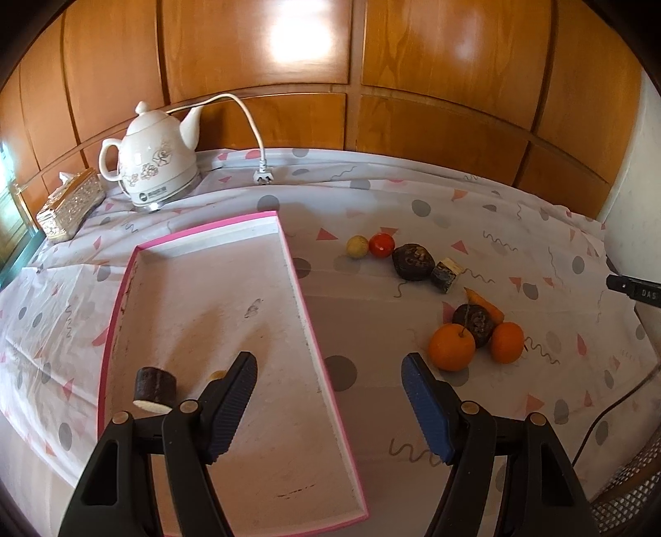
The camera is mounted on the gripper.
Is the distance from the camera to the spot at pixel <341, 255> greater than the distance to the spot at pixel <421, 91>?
no

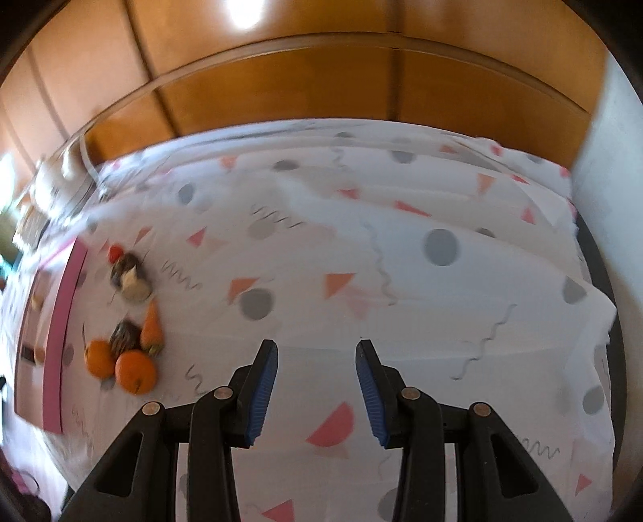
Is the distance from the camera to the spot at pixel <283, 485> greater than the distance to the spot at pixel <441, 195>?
no

